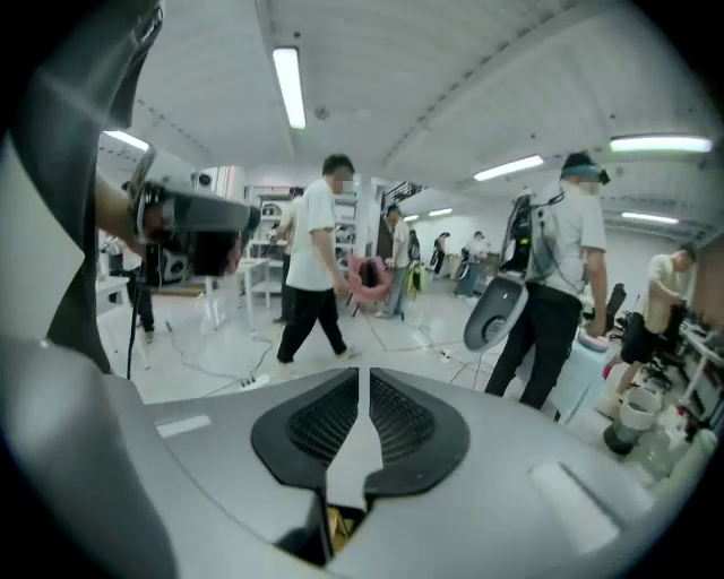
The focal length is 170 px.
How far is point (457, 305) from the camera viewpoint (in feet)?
11.150

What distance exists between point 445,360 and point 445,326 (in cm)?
90.8

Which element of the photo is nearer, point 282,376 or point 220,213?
point 220,213

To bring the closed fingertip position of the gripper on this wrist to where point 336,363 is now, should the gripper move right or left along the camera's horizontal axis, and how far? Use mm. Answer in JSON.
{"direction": "left", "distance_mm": 243}

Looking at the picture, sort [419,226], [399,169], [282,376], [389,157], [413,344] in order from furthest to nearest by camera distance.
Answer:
[419,226], [399,169], [389,157], [413,344], [282,376]

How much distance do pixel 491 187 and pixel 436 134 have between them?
2431 mm

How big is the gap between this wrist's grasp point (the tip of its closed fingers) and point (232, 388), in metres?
1.493

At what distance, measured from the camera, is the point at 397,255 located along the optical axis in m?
2.431

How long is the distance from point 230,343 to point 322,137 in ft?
11.349

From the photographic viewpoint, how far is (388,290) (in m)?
2.641

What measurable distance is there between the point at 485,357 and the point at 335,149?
4.246 m

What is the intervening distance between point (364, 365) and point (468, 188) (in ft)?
14.800

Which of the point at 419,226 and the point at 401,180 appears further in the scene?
the point at 419,226

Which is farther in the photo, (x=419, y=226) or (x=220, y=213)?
(x=419, y=226)

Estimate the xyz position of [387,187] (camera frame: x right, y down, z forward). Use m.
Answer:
(0.978, -4.097, 6.472)

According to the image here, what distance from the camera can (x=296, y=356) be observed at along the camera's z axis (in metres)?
1.497

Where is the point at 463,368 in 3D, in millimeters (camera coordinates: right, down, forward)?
(988, 817, 1468)

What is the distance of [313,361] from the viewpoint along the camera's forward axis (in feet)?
4.835

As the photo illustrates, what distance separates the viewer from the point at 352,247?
3418 millimetres

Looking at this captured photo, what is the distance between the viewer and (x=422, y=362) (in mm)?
1566

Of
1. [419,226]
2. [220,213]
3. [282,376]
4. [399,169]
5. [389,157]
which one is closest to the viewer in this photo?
[220,213]

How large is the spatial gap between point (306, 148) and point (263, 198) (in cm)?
133.1

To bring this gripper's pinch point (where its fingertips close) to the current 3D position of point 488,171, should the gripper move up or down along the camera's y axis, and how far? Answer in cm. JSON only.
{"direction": "up", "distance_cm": 191.3}

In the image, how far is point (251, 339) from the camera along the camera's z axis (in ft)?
5.359

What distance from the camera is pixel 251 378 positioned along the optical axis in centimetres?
113.2

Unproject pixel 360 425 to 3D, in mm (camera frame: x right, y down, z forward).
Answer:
(-22, 870, 891)

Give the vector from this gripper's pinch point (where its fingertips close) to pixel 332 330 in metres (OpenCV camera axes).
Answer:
(-0.270, 0.338, 1.346)
